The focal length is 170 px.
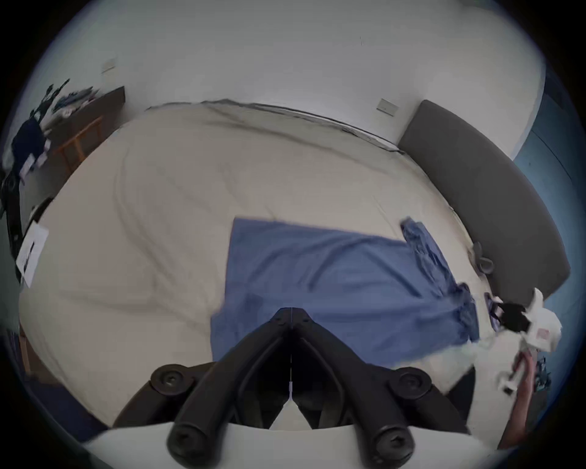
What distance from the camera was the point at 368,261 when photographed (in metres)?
0.378

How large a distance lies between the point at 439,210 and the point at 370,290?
0.721 metres

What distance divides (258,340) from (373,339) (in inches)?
11.89

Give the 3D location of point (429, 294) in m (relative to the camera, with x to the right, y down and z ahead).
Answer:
(0.371, 0.162, 0.360)

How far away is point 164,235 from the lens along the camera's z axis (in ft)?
0.965

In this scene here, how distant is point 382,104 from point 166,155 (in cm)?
140.0

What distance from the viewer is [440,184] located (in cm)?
83.2

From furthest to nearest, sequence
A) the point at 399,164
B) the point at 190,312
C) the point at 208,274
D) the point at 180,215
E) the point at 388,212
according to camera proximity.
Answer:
the point at 399,164 > the point at 388,212 > the point at 180,215 > the point at 208,274 > the point at 190,312

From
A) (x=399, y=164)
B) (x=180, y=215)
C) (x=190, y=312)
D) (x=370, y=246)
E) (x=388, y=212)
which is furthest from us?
(x=399, y=164)

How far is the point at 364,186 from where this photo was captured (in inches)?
22.28

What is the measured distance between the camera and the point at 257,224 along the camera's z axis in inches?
14.33

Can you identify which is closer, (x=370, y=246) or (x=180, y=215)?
(x=180, y=215)

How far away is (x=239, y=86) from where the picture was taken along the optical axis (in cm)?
82.6

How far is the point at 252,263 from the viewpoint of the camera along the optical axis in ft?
1.020

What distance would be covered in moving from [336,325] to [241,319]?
6.42 inches

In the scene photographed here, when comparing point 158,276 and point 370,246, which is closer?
point 158,276

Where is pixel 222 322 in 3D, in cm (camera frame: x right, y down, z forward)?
(-11.2, 13.8, 23.8)

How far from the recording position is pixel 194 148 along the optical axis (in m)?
0.488

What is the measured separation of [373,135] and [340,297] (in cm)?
134.9

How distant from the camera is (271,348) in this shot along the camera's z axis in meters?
0.072

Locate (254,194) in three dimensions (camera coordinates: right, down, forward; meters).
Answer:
(-0.096, -0.100, 0.415)

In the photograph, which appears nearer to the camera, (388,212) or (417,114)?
(388,212)

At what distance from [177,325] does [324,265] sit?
0.960 feet
